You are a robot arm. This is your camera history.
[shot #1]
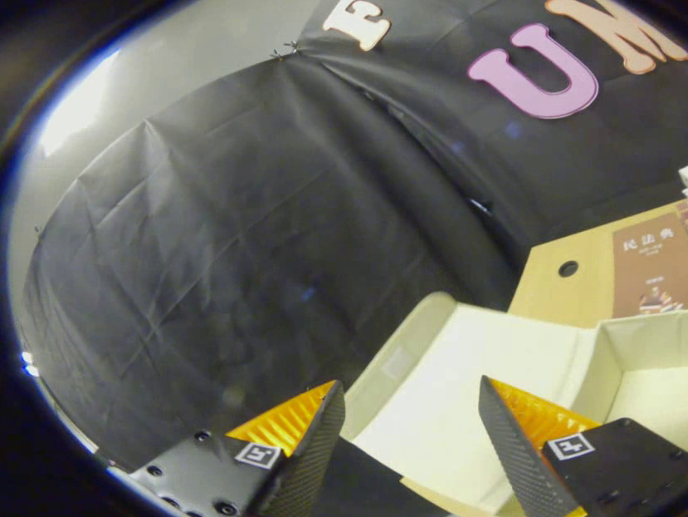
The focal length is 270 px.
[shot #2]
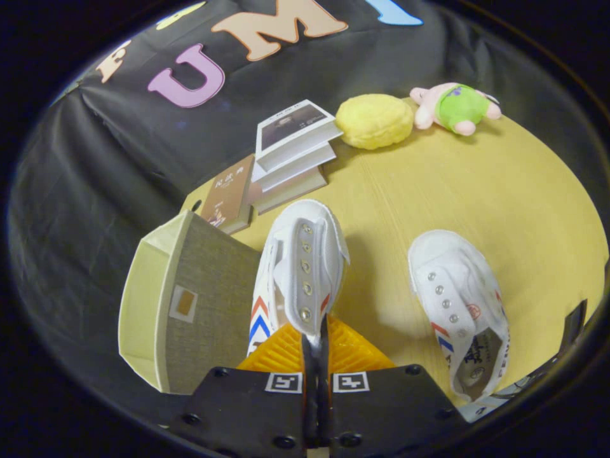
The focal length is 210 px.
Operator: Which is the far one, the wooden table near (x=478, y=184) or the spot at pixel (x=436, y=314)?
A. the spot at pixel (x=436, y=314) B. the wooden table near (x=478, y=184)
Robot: B.
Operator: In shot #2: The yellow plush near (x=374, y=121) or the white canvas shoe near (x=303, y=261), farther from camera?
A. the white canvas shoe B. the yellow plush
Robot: B.
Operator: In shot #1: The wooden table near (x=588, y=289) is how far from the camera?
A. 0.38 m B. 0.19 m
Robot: A.
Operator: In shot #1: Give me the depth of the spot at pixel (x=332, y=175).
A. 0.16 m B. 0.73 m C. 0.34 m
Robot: B.
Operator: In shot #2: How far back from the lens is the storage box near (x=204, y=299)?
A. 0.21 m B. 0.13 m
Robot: A.
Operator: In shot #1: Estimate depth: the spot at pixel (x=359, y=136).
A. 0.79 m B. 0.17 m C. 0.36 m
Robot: A.
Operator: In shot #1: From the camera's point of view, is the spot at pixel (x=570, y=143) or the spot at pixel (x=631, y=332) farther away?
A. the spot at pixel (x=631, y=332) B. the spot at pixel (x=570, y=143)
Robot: B.
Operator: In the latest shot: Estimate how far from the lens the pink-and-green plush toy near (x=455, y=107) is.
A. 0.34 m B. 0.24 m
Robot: B.
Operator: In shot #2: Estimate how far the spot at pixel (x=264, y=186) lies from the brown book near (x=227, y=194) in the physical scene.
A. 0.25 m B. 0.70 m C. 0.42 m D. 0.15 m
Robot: D.
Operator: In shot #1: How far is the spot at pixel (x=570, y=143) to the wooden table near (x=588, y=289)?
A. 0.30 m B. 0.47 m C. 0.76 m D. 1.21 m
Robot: B.
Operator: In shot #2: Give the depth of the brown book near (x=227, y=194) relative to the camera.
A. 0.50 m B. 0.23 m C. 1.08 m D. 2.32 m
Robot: A.
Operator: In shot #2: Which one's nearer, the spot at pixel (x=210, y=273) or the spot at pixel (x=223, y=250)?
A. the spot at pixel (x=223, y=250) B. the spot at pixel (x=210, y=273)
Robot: B.
